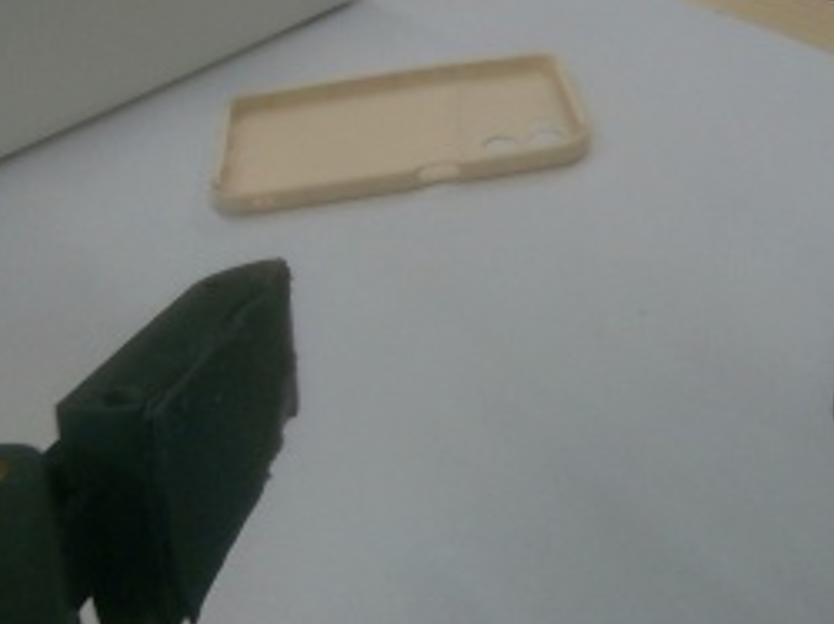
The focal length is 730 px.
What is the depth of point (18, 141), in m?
0.345
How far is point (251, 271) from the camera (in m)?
0.089
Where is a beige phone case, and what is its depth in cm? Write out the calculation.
Location: (395, 131)
Opposite edges: (225, 158), (578, 103)
Size in pixels = √((578 − 225)² + (158 − 103)²) = 357 px
Real size ≈ 16.8 cm
Distance = focal length × real size ÷ size in pixels = 730 × 16.8 ÷ 357 = 34.4 cm
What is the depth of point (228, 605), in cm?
19.9
